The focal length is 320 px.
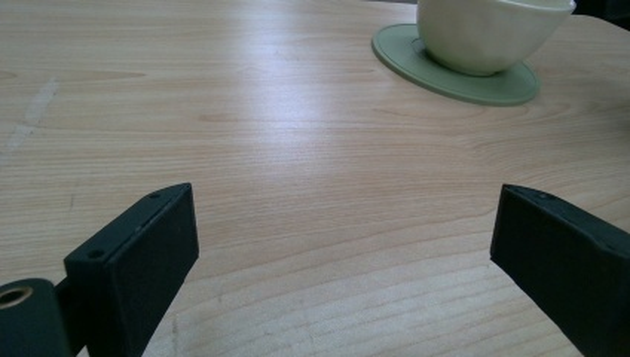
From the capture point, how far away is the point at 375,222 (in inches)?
6.20

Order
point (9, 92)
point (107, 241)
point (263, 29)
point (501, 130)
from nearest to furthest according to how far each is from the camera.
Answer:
point (107, 241), point (9, 92), point (501, 130), point (263, 29)

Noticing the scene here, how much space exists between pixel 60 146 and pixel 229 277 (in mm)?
116

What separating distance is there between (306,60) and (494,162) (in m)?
0.16

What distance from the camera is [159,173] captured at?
159 millimetres

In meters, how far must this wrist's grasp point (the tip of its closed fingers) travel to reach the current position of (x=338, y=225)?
0.04

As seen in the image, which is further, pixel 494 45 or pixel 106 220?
pixel 494 45

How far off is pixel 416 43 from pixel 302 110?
6.86 inches

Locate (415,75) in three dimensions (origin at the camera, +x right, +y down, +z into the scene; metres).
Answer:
(0.083, -0.086, 0.268)

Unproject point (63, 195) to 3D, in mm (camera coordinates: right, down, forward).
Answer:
(-112, 7, 142)

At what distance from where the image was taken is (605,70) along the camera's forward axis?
35.8cm

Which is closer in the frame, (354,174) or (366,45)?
(354,174)

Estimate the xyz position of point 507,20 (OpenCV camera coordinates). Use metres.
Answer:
(0.137, -0.113, 0.229)

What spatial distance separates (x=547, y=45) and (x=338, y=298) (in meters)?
0.44

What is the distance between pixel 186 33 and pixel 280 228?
214 millimetres

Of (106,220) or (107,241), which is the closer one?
(107,241)

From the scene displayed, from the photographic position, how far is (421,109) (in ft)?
0.78

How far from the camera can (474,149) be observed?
0.21 meters

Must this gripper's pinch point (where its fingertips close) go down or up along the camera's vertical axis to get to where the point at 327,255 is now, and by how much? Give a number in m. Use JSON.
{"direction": "down", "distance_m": 0.026}

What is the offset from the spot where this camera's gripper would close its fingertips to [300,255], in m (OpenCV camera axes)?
(-0.016, 0.025, 0.026)

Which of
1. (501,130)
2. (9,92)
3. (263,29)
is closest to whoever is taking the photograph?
(9,92)

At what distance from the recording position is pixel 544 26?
0.23m

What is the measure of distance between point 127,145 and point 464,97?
9.40 inches

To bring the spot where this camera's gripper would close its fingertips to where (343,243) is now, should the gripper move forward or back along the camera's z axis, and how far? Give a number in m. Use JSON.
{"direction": "forward", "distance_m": 0.033}

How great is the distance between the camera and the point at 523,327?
130 millimetres

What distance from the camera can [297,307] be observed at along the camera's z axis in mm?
123

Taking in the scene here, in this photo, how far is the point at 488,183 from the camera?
0.19m
